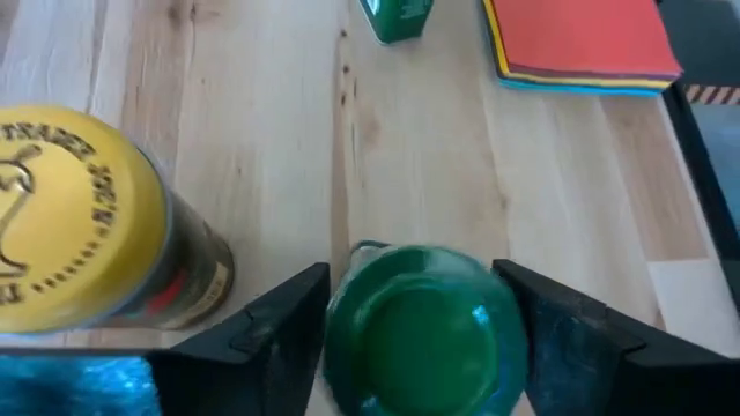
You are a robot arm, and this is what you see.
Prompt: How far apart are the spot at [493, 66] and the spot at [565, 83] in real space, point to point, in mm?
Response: 50

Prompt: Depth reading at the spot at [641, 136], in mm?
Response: 255

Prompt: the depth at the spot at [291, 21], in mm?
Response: 233

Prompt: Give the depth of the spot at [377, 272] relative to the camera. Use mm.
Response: 78

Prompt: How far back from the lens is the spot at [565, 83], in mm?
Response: 249

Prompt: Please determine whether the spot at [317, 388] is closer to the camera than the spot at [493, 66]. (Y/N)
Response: Y

